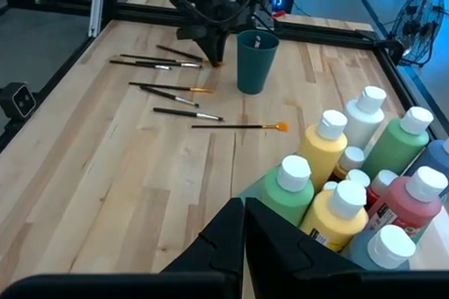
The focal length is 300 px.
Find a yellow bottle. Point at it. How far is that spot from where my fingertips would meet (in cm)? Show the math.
Where the fingertips would meet: pixel (251, 212), depth ≈ 10.9 cm
Yellow bottle: pixel (336, 218), depth ≈ 26.1 cm
Forward = object depth − fingertip depth = 26.1 − 10.9 = 15.2 cm
Right of the fingertips ≈ 9.0 cm
Down from the fingertips ≈ 3.1 cm
Total distance = √(forward² + right² + down²) = √(15.2² + 9.0² + 3.1²) = 17.9 cm
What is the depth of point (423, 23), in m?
2.34
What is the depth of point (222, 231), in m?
0.08
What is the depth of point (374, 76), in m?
0.72
